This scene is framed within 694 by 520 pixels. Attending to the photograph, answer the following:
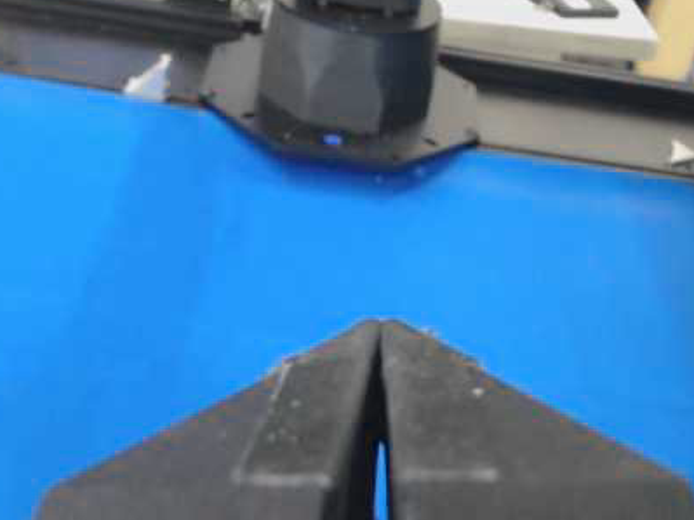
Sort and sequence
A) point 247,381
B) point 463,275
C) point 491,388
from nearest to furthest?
point 491,388 < point 247,381 < point 463,275

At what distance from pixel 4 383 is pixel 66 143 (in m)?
0.23

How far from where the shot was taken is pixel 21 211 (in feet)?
2.19

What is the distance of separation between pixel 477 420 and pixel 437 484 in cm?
1.7

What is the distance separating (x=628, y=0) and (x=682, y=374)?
2.231 ft

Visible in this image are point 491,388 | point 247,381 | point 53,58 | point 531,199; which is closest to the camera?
point 491,388

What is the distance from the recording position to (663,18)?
2299 millimetres

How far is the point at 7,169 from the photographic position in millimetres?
702

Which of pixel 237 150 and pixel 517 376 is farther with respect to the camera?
pixel 237 150

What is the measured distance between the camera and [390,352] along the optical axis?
0.451ft

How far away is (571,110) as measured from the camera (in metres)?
0.89

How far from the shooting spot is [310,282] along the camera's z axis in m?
0.65

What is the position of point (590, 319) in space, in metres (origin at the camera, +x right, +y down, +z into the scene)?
(0.143, 0.035, 0.661)

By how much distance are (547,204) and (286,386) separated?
650 mm

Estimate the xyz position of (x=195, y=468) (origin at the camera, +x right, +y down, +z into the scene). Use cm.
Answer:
(-1.3, 1.7, 9.4)

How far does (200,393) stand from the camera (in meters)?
0.56

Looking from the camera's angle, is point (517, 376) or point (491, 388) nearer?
point (491, 388)

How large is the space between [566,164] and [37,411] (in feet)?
1.39

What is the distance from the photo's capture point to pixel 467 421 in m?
0.11

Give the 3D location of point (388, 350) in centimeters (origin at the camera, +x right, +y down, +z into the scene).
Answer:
(0.5, 1.1, 13.9)

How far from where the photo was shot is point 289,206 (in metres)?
0.72

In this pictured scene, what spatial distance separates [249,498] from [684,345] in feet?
1.97

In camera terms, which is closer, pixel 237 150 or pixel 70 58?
pixel 237 150
